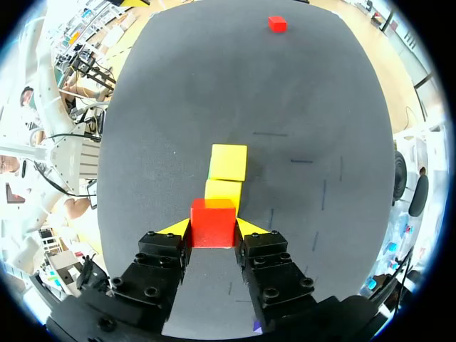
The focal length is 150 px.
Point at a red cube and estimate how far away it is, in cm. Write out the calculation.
Pixel: (212, 219)
Endpoints: (190, 223), (236, 223)
Apparent size = 236 - 190 = 46 px
Physical size ~ 3.0 cm
Depth = focal length * physical size / apparent size = 150 * 3.0 / 46 = 9.8 cm
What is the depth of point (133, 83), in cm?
27.3
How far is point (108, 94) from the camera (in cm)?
120.5
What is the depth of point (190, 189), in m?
0.227
